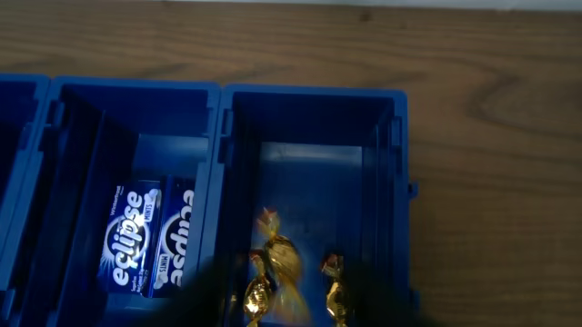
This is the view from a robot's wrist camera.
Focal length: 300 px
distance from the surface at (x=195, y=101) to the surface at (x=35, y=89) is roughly 9 centimetres
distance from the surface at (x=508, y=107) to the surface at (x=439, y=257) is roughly 14 centimetres
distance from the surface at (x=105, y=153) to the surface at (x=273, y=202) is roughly 12 centimetres
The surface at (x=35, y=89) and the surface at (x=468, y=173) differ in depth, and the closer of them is the surface at (x=35, y=89).
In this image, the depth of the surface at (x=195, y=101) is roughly 18 centimetres.
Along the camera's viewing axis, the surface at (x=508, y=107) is 24 centimetres out.
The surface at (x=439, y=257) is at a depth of 22 centimetres.
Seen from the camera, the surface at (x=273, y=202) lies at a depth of 23 centimetres.
